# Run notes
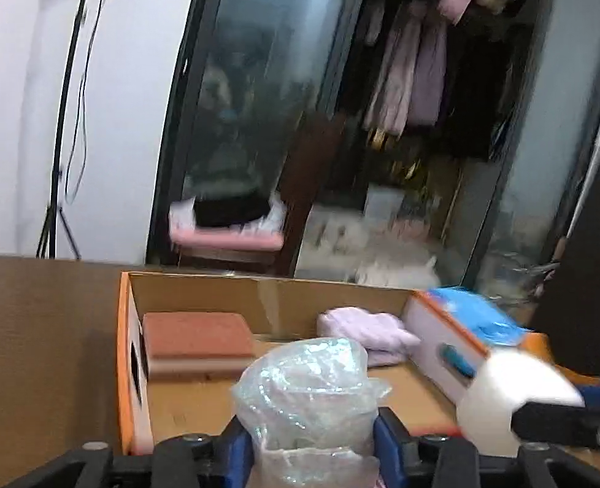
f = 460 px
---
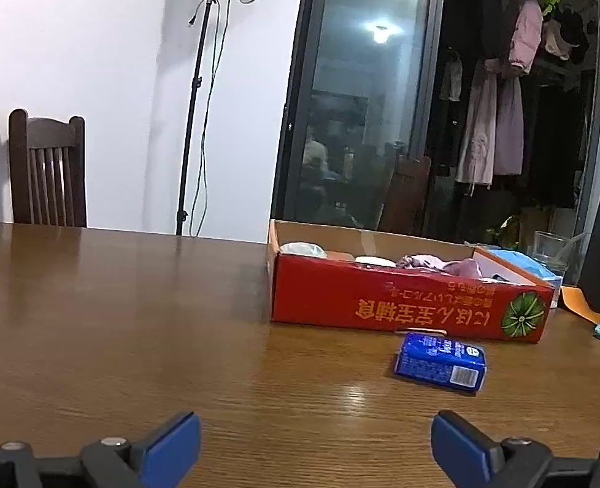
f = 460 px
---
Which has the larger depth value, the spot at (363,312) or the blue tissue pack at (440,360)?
the spot at (363,312)
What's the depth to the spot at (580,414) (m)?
0.319 m
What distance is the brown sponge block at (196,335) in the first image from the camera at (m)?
0.392 m
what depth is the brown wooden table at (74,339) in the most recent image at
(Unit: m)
0.355 m
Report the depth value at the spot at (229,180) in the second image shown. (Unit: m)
2.025 m
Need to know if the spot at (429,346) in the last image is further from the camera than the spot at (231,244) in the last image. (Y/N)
N
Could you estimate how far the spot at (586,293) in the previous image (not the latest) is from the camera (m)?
0.565 m
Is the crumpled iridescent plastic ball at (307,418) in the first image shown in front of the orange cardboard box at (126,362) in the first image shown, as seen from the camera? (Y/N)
Y
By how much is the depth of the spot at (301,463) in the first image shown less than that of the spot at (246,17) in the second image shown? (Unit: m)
1.764 m
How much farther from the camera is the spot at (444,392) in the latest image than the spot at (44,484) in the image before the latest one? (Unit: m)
0.273 m
